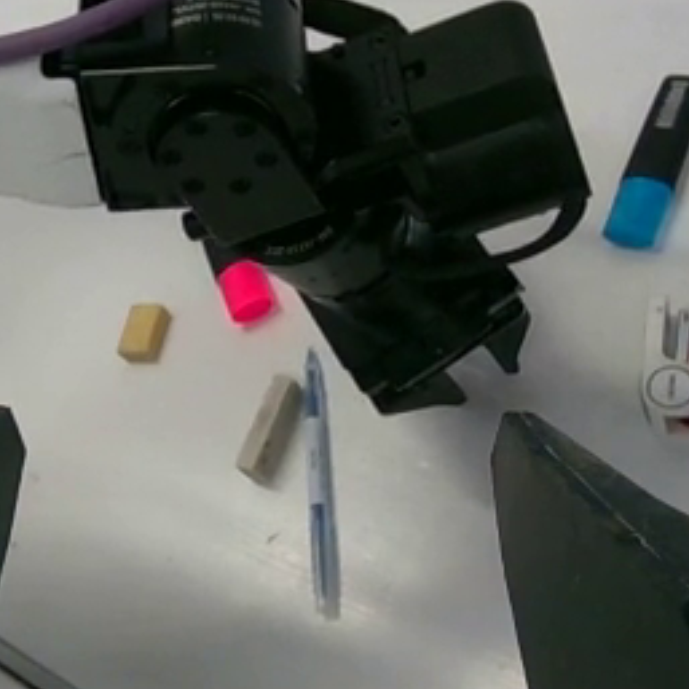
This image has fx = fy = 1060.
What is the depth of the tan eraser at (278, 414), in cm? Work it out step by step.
True span ≈ 5.6 cm
Edges: (252, 478), (293, 379)
Span in pixels = √((293 - 252)² + (478 - 379)²) = 107 px
Depth = focal length × true span / span in pixels = 1060 × 5.6 / 107 = 55.5 cm
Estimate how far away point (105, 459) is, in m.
0.594
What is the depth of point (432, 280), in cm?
39.0
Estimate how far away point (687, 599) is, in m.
0.081
